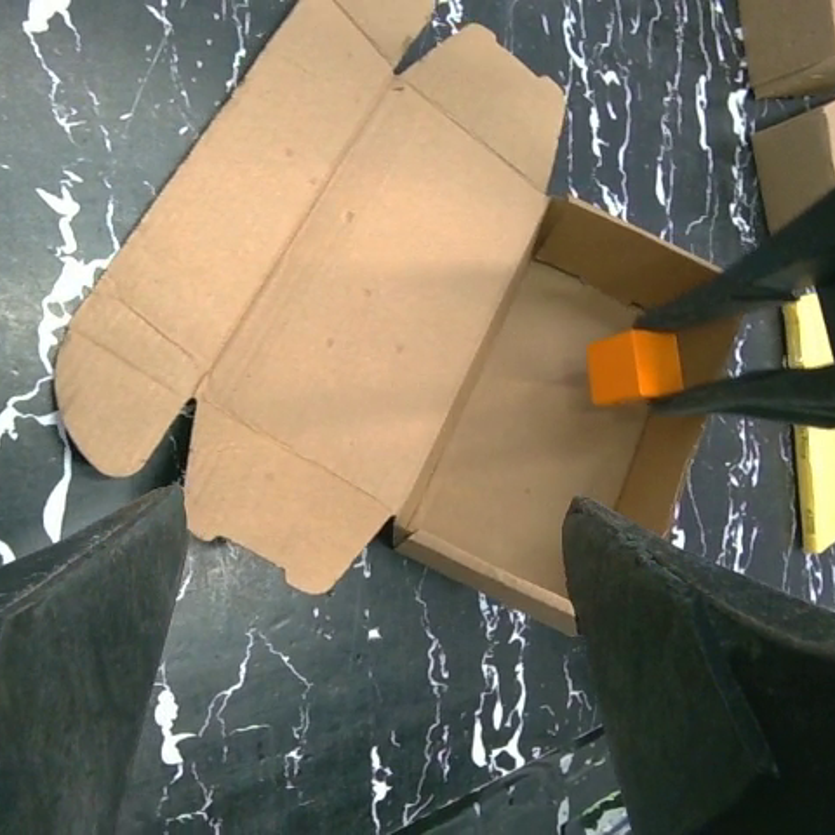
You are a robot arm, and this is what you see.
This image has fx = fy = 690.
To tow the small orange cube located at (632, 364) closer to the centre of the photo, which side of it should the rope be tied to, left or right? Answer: Left.
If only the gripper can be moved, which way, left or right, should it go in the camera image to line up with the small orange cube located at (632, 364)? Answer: Right.
